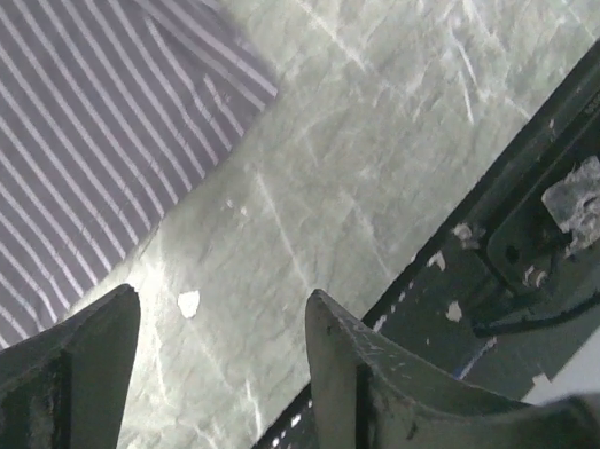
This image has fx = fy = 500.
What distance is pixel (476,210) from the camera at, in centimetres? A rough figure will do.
approximately 24 cm
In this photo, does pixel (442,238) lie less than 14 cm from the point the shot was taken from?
nope
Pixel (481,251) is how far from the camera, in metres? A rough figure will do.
approximately 0.25 m
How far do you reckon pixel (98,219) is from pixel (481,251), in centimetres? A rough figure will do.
approximately 18 cm
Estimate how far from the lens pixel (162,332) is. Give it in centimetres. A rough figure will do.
approximately 19 cm
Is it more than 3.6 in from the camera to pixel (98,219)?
yep
